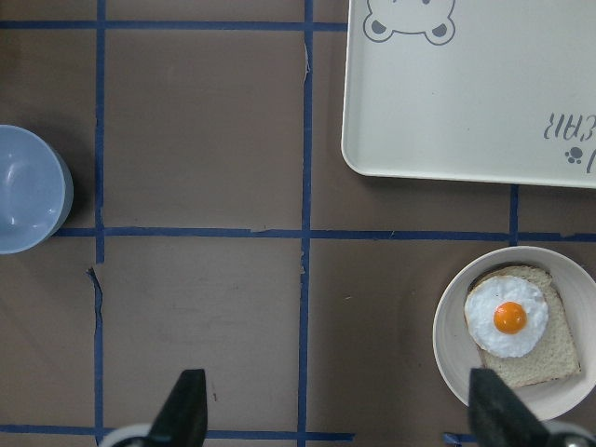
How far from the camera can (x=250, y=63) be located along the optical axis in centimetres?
49.9

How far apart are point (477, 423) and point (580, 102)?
0.489m

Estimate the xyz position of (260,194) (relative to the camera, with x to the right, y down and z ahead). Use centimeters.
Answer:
(-4.7, -3.6, 50.3)

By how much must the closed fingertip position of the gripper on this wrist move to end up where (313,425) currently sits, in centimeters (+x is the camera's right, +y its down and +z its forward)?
(0.3, 17.8, 34.9)

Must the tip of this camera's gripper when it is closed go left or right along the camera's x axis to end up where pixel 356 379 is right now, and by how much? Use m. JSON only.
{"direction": "right", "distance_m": 0.053}

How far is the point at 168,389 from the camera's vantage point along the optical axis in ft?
1.671

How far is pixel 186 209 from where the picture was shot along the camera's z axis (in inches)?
19.83

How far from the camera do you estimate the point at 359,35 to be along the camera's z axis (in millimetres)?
494

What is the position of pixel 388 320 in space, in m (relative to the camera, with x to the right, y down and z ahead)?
(0.103, 0.112, 0.505)

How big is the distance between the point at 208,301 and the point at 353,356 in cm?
18.2

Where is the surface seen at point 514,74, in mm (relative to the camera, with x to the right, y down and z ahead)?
(246, -173, 495)

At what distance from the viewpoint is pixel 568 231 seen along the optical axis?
50.1cm

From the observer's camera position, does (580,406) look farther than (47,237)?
Yes

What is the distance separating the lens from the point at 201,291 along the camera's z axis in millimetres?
506

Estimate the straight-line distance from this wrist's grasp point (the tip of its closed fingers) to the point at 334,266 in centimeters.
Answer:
34.5

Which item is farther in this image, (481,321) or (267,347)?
(267,347)

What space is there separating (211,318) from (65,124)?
11.17 inches

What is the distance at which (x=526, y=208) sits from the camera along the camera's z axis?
0.500 m

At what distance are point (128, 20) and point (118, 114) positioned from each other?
10.9 cm

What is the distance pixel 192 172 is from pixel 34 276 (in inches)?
8.75

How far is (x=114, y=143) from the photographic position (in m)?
0.502

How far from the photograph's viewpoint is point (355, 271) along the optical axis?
0.504 m

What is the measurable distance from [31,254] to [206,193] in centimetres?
21.9

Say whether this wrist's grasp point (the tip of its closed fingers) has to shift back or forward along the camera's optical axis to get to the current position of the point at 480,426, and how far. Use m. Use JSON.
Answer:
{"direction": "back", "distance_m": 0.025}
